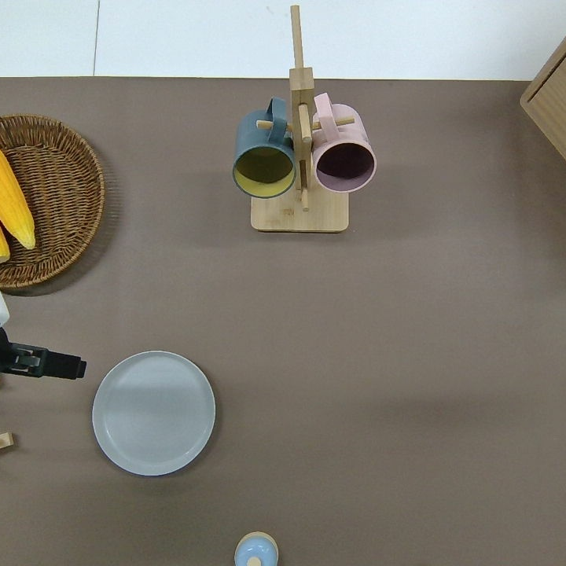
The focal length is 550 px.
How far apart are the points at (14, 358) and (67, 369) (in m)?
0.06
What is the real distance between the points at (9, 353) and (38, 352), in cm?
3.0
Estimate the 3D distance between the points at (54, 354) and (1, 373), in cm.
6.1
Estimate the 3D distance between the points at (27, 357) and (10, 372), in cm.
3.7
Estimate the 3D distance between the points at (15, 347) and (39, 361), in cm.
4.9
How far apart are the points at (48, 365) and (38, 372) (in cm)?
1.3
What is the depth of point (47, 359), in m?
0.59
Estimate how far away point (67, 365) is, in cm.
62.9
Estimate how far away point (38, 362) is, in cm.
58.4
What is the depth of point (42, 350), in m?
0.59
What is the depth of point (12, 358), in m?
0.58
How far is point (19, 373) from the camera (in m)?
0.61
